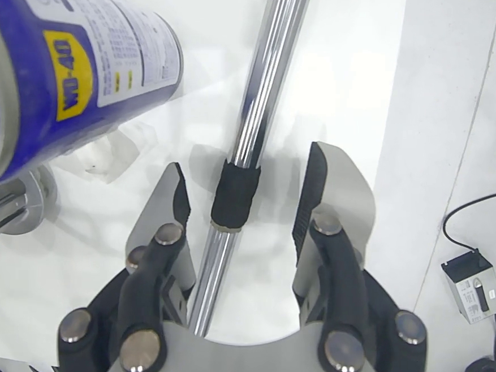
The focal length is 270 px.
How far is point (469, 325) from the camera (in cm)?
89.4
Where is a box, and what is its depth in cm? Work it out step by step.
Position in the image: (470, 273)
Endpoints: (453, 294), (495, 277)
Size in pixels = sqrt((495 - 453)^2 + (294 - 277)^2) = 45 px
True size ≈ 13.3 cm
Distance from the camera = focal length * true size / size in pixels = 270 * 13.3 / 45 = 79.8 cm
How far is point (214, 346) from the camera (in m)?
0.06
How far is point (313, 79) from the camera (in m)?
0.13
